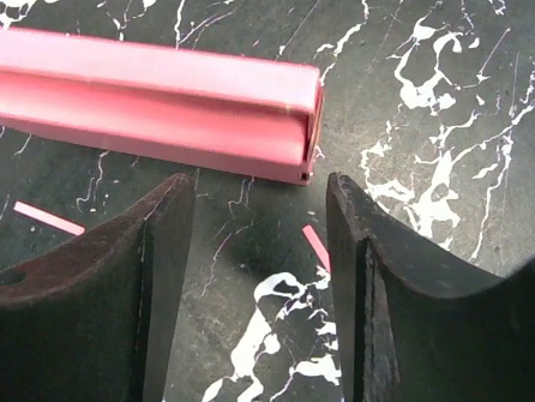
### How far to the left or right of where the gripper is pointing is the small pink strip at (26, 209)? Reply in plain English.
It's 110 mm left.

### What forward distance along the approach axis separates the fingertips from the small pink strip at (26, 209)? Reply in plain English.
Around 43 mm to go.

